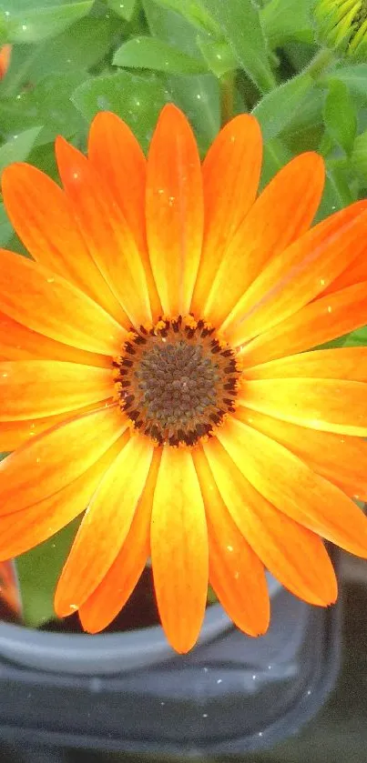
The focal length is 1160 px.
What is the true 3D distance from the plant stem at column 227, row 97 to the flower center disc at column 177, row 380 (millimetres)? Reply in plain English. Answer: The real-world distance between the plant stem at column 227, row 97 and the flower center disc at column 177, row 380 is approximately 40 millimeters.
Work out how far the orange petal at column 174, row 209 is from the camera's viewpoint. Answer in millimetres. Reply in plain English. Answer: From where the picture was taken, the orange petal at column 174, row 209 is about 134 millimeters away.
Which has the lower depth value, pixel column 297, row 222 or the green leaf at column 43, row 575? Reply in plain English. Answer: In the comparison between pixel column 297, row 222 and the green leaf at column 43, row 575, the closer to the camera is pixel column 297, row 222.
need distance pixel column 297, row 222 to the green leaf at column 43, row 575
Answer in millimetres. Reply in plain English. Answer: Pixel column 297, row 222 and the green leaf at column 43, row 575 are 76 millimeters apart.
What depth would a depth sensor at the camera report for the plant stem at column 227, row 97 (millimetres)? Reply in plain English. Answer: In camera coordinates, the plant stem at column 227, row 97 has a depth of 161 millimeters.
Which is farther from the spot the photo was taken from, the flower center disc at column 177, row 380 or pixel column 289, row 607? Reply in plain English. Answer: From the camera's viewpoint, the farther of the flower center disc at column 177, row 380 and pixel column 289, row 607 is pixel column 289, row 607.
